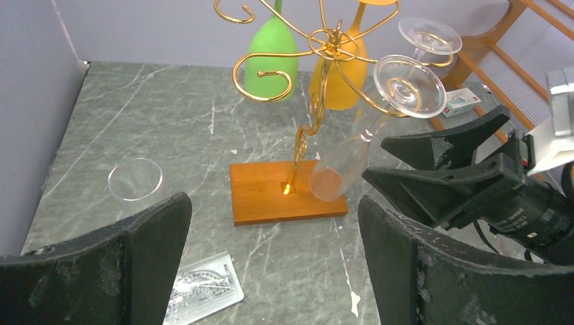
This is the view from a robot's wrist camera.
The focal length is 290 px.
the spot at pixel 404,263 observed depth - 0.092 m.
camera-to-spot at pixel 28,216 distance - 0.466 m.
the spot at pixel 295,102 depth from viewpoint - 0.717 m.
